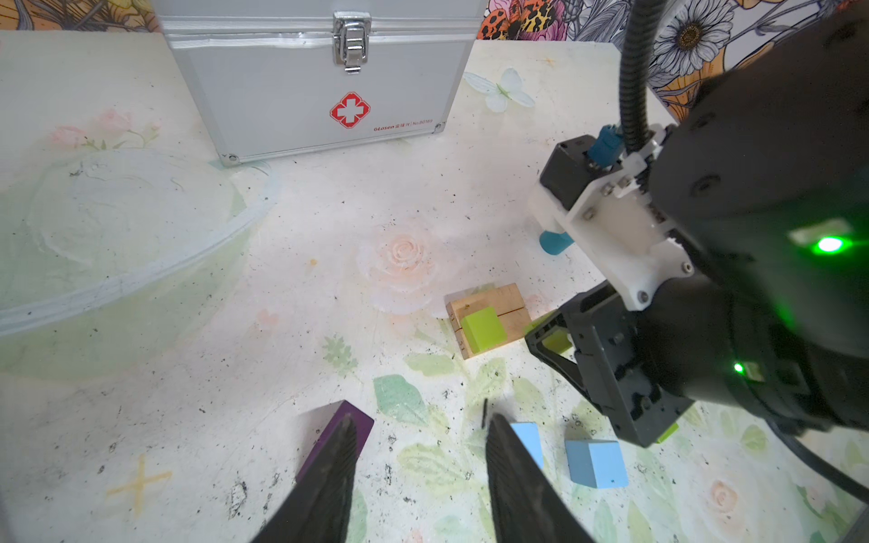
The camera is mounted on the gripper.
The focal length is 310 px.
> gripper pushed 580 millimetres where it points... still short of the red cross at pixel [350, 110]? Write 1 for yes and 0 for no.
0
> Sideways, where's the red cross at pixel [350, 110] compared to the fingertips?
69 millimetres to the left
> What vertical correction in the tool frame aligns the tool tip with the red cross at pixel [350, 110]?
77 millimetres up
